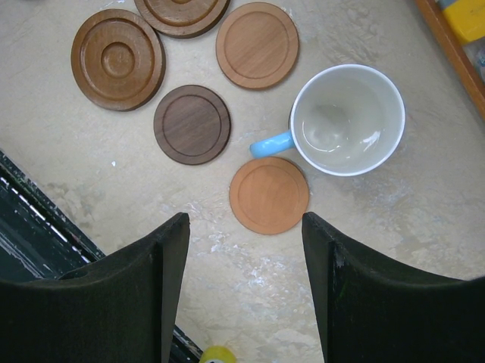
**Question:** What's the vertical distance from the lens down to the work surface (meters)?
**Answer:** It's 0.340m up.

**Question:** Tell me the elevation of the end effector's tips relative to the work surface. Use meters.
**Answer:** The drop is 0.195m.

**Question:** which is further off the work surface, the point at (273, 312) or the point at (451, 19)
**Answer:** It's the point at (451, 19).

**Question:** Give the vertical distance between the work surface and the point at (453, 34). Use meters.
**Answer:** It's 0.020m up.

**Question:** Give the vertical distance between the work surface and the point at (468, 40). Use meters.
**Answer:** It's 0.021m up.

